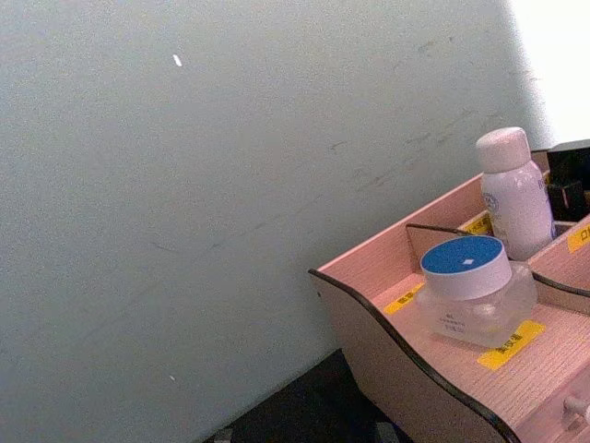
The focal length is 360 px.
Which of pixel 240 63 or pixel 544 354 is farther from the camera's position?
pixel 240 63

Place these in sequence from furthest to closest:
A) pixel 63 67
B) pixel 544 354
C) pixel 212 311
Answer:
pixel 212 311, pixel 63 67, pixel 544 354

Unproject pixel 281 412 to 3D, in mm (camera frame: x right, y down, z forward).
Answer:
(-18, 231, 426)

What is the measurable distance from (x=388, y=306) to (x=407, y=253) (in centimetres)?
6.9

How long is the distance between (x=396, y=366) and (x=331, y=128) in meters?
0.276

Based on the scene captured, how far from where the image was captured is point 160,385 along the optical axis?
41.2 centimetres

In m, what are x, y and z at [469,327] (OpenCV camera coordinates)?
(0.144, 0.092, 0.300)

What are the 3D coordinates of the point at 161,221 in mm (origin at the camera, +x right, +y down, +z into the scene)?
(-143, 5, 385)

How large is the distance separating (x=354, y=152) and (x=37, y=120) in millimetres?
337

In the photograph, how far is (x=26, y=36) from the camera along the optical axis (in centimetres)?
32.2

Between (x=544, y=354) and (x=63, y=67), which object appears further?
(x=63, y=67)

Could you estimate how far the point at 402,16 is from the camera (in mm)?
453

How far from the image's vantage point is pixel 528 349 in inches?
10.58

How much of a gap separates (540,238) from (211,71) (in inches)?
14.44

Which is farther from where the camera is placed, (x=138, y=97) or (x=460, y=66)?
(x=460, y=66)

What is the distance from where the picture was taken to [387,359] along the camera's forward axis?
290mm

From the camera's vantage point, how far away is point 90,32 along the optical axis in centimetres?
33.8

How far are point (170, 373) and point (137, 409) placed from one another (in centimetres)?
5.2

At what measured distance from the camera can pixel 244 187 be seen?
16.23 inches

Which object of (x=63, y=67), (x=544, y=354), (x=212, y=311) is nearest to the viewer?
(x=544, y=354)

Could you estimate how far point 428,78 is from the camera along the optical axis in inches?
18.93

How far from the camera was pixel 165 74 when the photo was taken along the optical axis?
36.6 centimetres

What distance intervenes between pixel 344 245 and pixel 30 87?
370 millimetres
